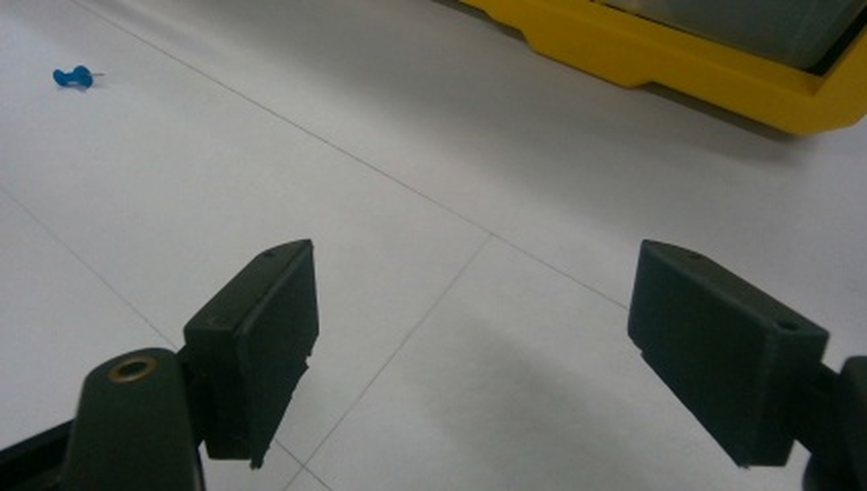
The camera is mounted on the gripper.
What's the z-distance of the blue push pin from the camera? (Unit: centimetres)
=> approximately 20.0 cm
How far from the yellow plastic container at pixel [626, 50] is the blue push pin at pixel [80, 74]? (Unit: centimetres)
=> approximately 24.2 cm
